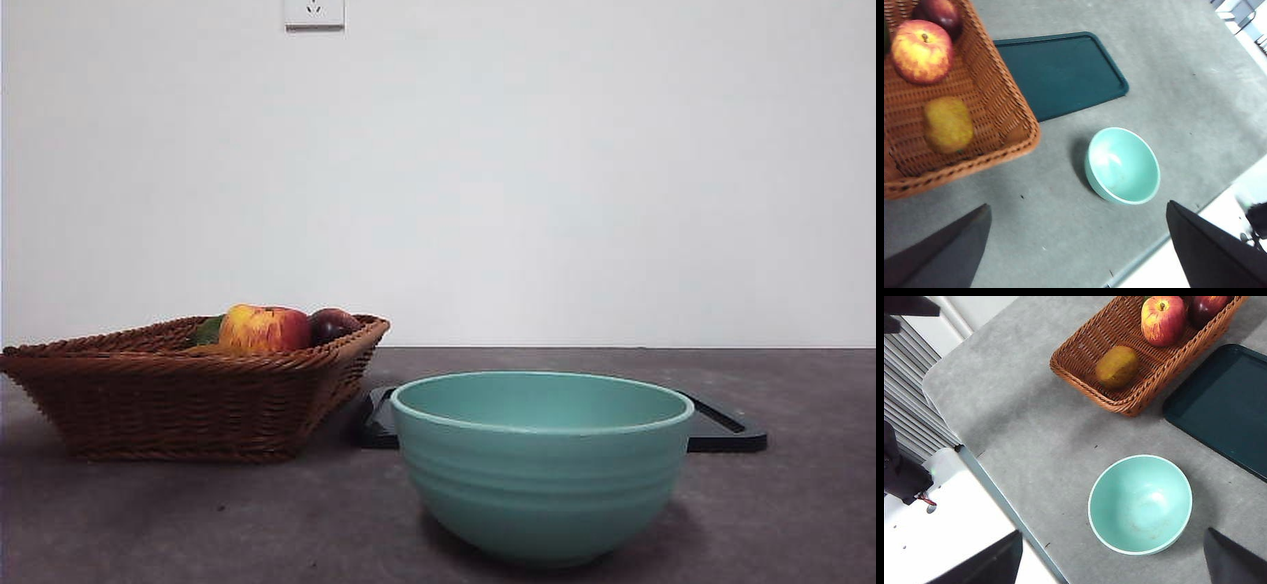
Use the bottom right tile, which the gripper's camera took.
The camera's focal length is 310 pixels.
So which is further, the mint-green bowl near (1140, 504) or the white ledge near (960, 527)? The white ledge.
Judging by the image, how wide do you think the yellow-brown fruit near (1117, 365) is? 7.0 cm.
